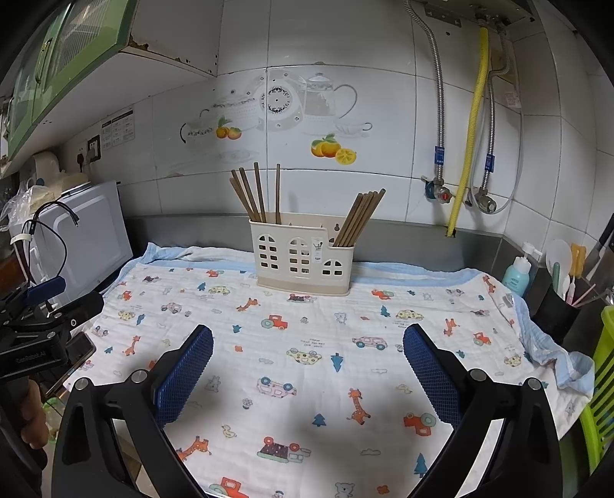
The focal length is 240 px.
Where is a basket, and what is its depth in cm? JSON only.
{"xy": [297, 258], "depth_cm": 43.6}
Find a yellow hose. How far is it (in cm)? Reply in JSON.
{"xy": [465, 165], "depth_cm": 41.8}
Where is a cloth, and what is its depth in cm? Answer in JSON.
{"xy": [307, 400], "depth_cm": 26.6}
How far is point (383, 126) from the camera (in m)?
0.43
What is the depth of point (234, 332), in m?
0.37
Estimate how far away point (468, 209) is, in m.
0.49
